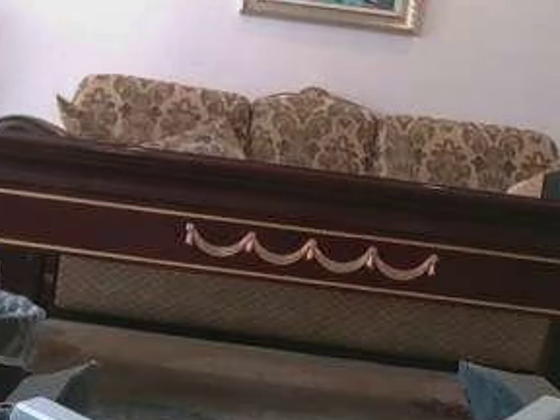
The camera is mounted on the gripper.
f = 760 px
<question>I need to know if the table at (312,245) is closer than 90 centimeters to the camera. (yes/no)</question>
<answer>no</answer>
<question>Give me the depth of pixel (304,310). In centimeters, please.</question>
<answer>The depth of pixel (304,310) is 253 centimeters.</answer>
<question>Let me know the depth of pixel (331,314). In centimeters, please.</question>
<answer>The z-distance from the camera to pixel (331,314) is 253 centimeters.</answer>
